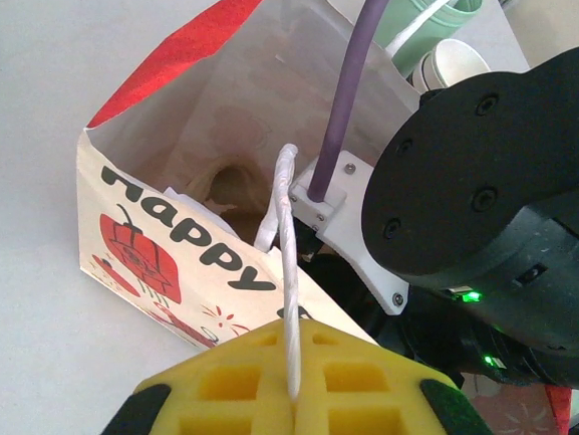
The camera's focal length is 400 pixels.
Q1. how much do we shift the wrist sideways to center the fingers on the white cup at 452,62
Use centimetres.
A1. 18 centimetres right, more or less.

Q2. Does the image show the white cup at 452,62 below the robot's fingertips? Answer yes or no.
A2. No.

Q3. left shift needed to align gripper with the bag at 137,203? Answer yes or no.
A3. yes

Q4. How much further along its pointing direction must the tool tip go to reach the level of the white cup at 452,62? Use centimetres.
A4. Something like 38 centimetres.

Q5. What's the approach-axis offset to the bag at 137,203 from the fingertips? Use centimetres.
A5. Roughly 7 centimetres ahead of the tips.

